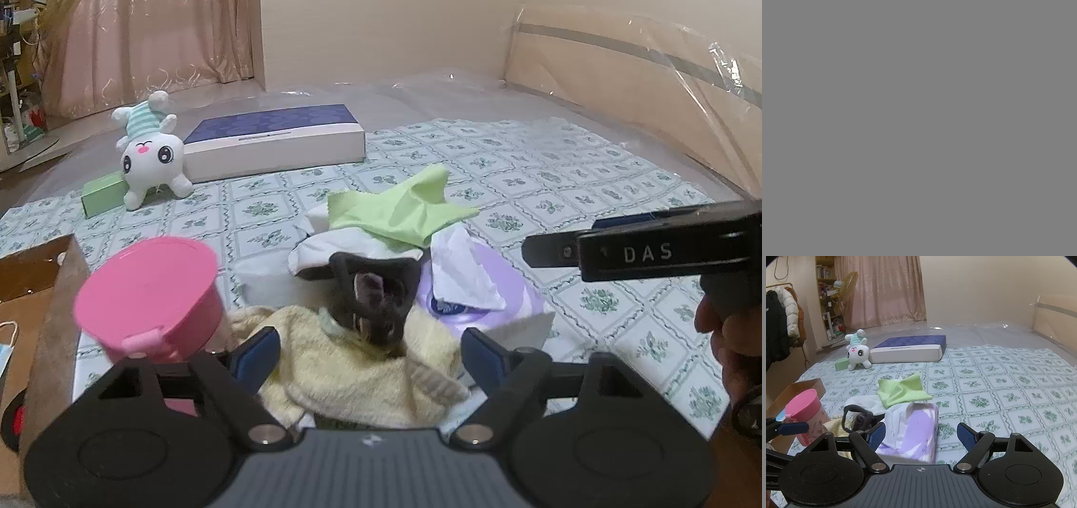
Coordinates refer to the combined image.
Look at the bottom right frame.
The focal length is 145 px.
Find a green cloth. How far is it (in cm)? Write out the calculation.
Pixel: (900, 390)
Edge pixels: (878, 395), (922, 386)
Size in the image = √((922 − 878)² + (395 − 386)²) = 45 px
Real size ≈ 9.4 cm
Distance from the camera = focal length × real size / size in the image = 145 × 9.4 / 45 = 30.3 cm
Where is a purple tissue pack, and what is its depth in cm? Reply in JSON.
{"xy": [915, 430], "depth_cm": 22.1}
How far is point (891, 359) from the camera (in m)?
0.646
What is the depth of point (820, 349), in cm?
152.5
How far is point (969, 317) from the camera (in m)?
1.261
